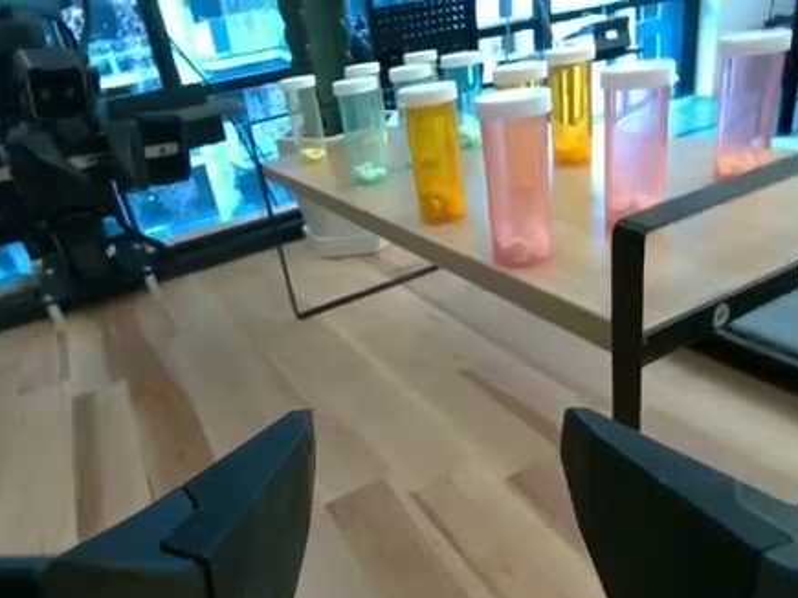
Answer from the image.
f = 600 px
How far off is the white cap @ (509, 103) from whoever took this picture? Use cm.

That's 19.7 centimeters.

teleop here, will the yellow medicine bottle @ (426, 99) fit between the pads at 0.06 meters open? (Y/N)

Y

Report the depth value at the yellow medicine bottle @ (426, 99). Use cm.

I'd say 25.8 centimeters.

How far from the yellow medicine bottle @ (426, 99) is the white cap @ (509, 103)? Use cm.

Just about 7.0 centimeters.

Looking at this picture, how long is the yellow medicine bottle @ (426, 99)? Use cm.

Maybe 6.4 centimeters.

